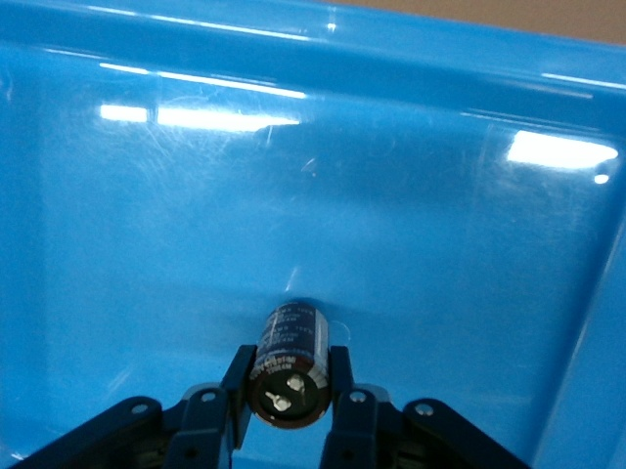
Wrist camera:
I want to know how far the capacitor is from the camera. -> approx. 12.8 cm
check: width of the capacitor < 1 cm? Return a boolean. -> false
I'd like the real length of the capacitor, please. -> approx. 5.2 cm
